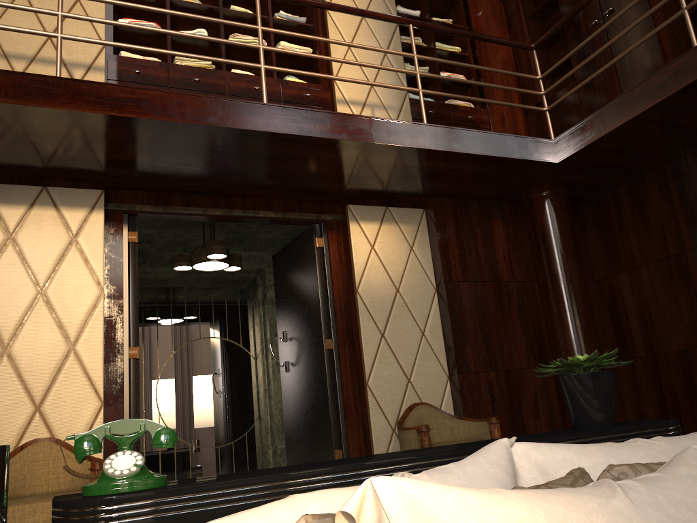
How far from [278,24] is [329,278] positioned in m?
1.94

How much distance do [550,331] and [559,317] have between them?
4.7 inches

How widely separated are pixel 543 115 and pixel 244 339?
3.18m

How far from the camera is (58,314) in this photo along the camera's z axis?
3109mm

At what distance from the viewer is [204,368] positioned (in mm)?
5216

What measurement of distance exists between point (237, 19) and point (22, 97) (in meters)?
2.08

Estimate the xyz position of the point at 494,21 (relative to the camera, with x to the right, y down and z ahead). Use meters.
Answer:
(1.25, -2.05, 5.17)

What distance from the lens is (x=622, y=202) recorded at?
4351 mm

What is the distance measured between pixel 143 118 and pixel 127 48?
0.41m

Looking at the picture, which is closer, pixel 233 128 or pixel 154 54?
pixel 233 128

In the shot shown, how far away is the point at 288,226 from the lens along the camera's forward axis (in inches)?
189

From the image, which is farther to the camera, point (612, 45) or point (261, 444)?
point (261, 444)

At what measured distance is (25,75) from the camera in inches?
104

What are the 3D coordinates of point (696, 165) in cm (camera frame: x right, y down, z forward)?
(221, -61, 384)

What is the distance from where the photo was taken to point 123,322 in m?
3.36

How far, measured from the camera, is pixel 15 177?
3.25 metres

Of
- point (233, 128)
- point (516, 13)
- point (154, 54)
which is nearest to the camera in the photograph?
point (233, 128)

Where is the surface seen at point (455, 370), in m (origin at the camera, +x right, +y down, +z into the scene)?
(0.69, 0.70, 3.89)

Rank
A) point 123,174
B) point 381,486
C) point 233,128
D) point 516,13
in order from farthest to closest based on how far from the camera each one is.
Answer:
point 516,13 → point 123,174 → point 233,128 → point 381,486

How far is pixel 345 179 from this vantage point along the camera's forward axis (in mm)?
3747

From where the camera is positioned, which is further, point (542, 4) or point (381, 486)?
point (542, 4)

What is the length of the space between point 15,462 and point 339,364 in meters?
1.83

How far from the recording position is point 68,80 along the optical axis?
272 cm
